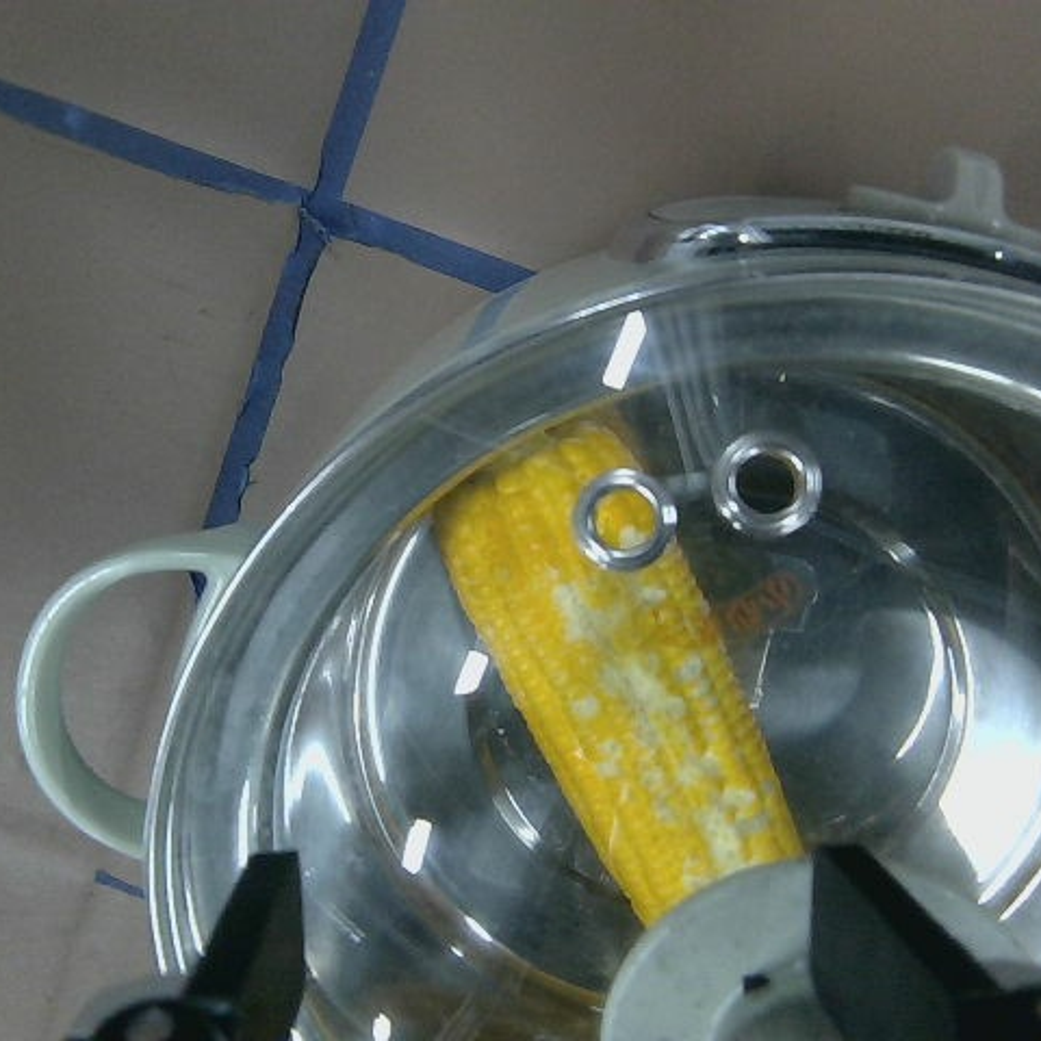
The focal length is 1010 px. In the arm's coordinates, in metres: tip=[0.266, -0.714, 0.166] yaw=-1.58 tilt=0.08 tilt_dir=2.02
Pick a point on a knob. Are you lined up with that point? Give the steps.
Knob: at (736, 955)
Where the gripper would land: (554, 740)
Gap right in the image ≈ 0.027 m
Gap up in the image ≈ -0.005 m
Image right, in the arm's axes = (cos(yaw), sin(yaw)) = (cos(-1.58), sin(-1.58)) = (-0.009, -1.000)
Image up, in the arm's axes = (-sin(yaw), cos(yaw)) = (1.000, -0.009)
Move = gap right × image right + gap up × image up = 0.027 × (-0.009, -1.000) + (-0.005) × (1.000, -0.009) = (-0.005, -0.027) m
Goal = tip + move = (0.266, -0.714) + (-0.005, -0.027) = (0.261, -0.741) m
Distance to move = √((-0.005)² + (-0.027)²) = 0.027 m
Lined up (within 0.02 m)? 0.027 ≥ 0.02, so no
